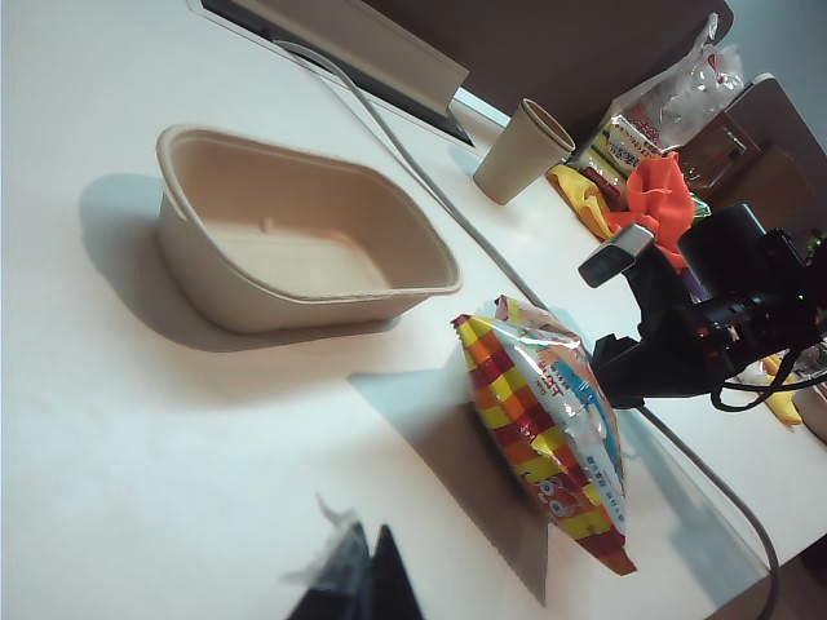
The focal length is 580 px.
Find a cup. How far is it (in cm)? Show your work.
Location: (520, 151)
Edges: (482, 190), (554, 119)
Span in pixels = √((554 - 482)² + (190 - 119)²) = 101 px
Actual span ≈ 11.5 cm
Distance from the camera = focal length × actual span / span in pixels = 580 × 11.5 / 101 = 66.0 cm
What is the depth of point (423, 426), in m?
0.331
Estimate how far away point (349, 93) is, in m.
0.610
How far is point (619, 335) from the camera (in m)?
0.650
